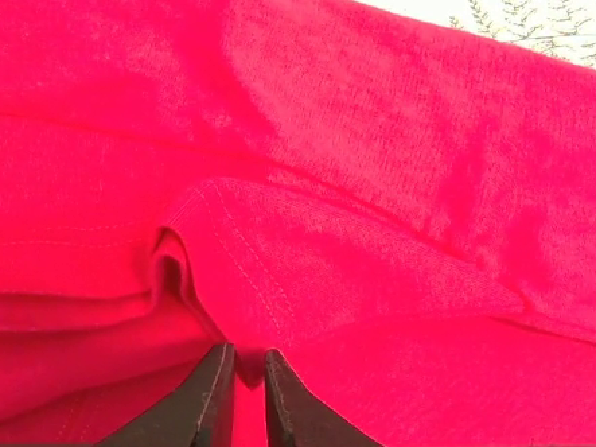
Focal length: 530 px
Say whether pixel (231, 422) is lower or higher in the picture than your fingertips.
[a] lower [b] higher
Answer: a
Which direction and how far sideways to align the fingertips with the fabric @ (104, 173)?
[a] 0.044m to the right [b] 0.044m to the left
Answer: b
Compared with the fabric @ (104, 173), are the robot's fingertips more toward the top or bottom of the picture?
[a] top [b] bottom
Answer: b
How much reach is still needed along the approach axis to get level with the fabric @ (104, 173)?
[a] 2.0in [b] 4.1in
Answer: a
